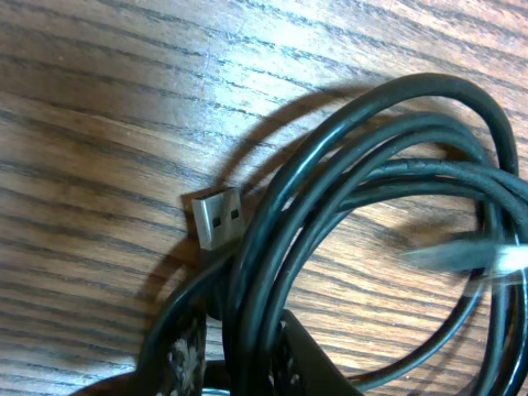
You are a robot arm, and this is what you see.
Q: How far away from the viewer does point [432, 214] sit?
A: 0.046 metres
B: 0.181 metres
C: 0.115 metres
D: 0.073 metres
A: C
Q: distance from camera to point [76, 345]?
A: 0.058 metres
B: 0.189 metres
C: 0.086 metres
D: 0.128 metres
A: C
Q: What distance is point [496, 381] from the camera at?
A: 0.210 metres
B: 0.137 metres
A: B
